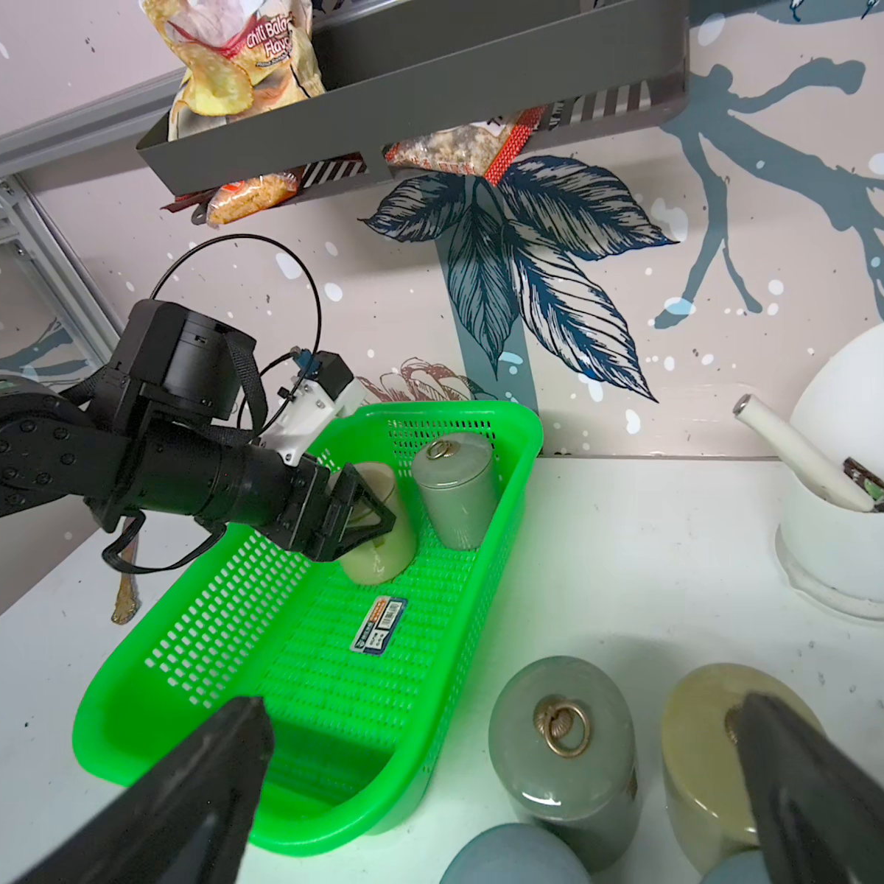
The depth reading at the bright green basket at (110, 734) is 0.33 m.
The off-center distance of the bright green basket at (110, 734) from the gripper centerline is 0.26 m to the left.
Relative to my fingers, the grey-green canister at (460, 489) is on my left.
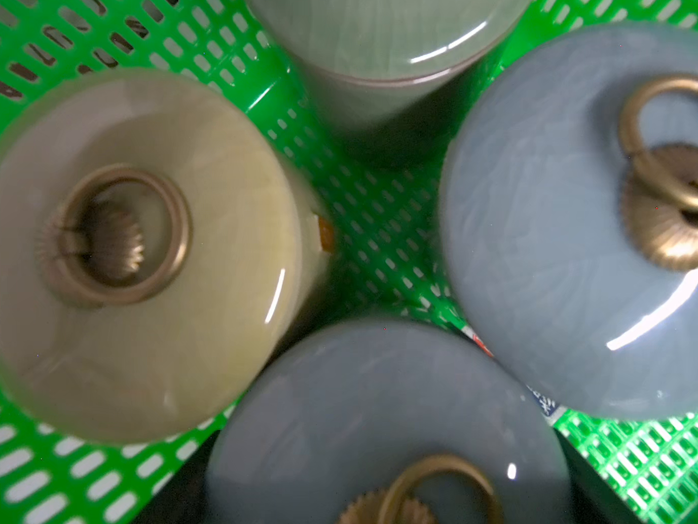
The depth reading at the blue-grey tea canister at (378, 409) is 0.07 m.
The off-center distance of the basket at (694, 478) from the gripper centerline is 0.13 m to the right.
